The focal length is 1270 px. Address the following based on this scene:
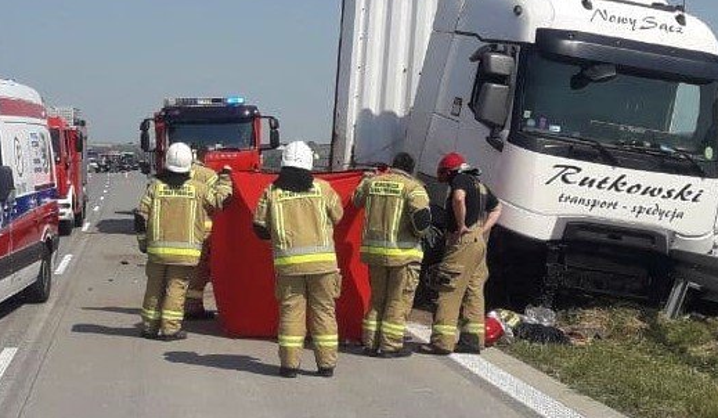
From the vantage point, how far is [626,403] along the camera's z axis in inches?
363

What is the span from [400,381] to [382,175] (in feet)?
6.77

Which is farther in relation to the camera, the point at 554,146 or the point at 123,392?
the point at 554,146

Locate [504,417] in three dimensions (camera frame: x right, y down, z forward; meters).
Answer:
(0.98, 1.41, 8.66)

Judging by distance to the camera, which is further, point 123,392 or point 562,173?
point 562,173

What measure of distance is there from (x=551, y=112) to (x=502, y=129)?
20.0 inches

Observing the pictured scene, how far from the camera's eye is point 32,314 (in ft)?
45.4

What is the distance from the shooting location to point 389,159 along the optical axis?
51.0 ft

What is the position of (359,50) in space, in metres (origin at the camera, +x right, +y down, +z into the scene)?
(0.00, -1.95, 15.64)

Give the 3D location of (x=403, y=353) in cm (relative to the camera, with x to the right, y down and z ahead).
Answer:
(39, 128, 1127)

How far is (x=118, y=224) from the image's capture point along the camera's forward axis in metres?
31.1

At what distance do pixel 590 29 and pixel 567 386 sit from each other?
4110mm

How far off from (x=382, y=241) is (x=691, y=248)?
3.59 metres

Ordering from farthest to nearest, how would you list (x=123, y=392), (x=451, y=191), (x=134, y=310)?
(x=134, y=310) > (x=451, y=191) > (x=123, y=392)

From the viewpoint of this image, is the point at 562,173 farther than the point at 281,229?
Yes

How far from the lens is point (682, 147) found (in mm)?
12588

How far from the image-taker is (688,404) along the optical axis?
890 cm

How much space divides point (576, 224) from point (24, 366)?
208 inches

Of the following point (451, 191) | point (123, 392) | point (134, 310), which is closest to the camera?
point (123, 392)

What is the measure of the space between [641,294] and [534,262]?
1.15 meters

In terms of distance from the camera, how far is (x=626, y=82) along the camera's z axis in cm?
1255

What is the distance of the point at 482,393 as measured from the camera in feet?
31.2

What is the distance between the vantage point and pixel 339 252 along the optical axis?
39.5 feet
